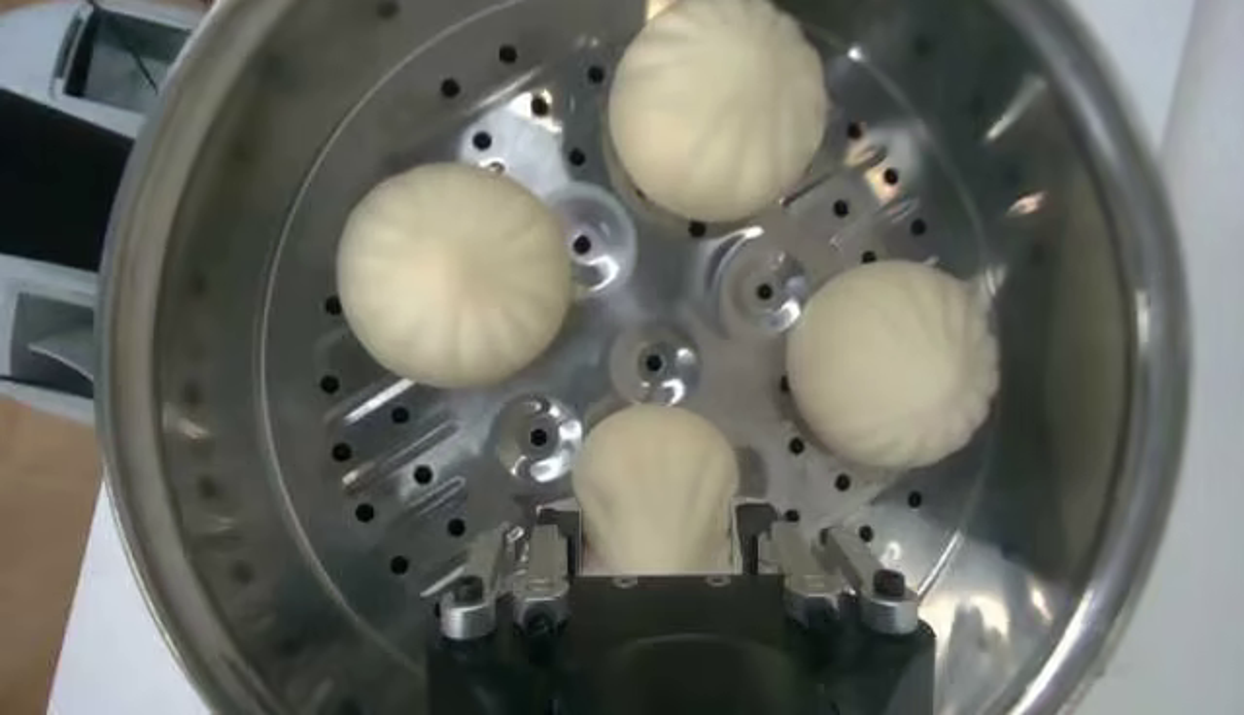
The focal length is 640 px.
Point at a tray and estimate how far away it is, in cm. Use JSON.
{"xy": [667, 292], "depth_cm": 24.5}
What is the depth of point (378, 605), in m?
0.235
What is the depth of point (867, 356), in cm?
20.2
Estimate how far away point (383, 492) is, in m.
0.238
